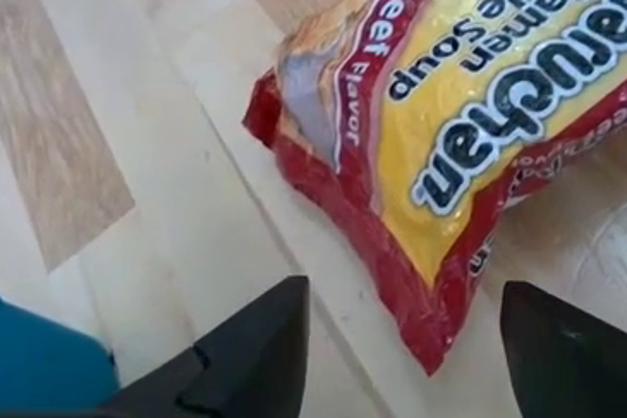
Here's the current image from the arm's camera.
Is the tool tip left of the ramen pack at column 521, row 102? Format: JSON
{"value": true}
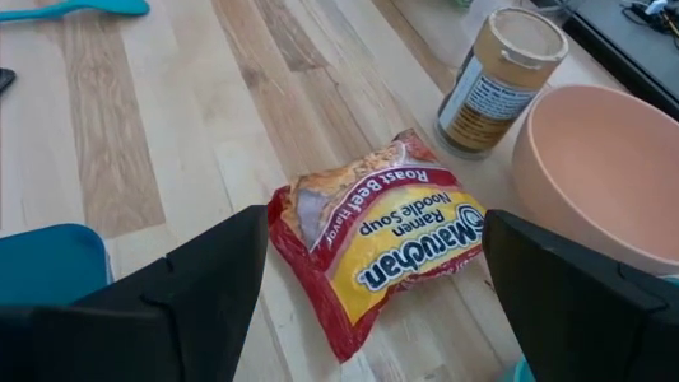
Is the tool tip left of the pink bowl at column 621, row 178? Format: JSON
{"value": true}
